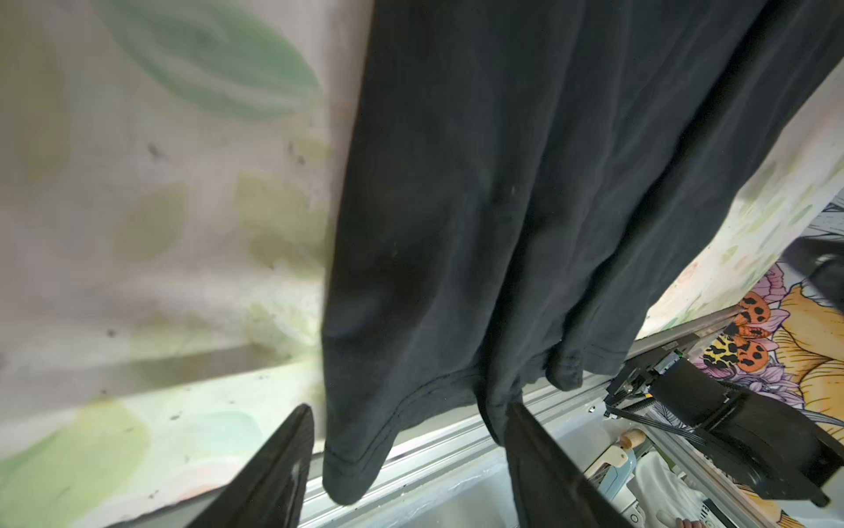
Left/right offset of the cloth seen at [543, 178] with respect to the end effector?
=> right 4.6 cm
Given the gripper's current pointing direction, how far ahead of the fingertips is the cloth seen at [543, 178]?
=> 3.8 cm
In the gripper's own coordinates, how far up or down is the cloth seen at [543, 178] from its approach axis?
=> up 6.4 cm
